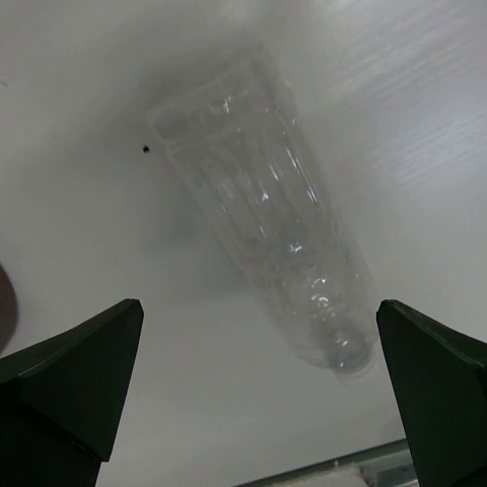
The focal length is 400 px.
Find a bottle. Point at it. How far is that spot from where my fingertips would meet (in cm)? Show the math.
Where the fingertips would meet: at (258, 306), depth ≈ 14.9 cm
Bottle: at (228, 132), depth ≈ 21.2 cm
Ahead = object depth - fingertip depth = 21.2 - 14.9 = 6.3 cm
Right of the fingertips ≈ -1.7 cm
Down from the fingertips ≈ -8.3 cm
Total distance = sqrt(ahead^2 + right^2 + down^2) = sqrt(6.3^2 + (-1.7)^2 + (-8.3)^2) = 10.6 cm
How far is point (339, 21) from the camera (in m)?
0.184
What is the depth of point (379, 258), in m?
0.254
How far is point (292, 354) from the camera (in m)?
0.302
